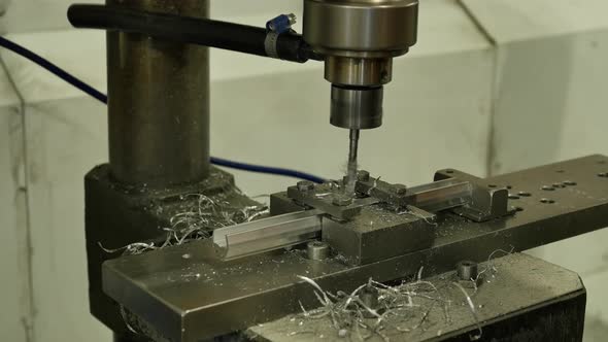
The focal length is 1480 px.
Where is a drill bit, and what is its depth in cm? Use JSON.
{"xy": [352, 163], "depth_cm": 85.6}
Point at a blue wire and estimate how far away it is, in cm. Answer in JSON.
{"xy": [266, 170], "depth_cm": 127.0}
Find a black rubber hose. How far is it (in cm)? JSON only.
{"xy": [190, 31], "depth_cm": 92.3}
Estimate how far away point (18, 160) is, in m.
1.164
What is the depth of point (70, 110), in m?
1.177
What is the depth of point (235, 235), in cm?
81.7
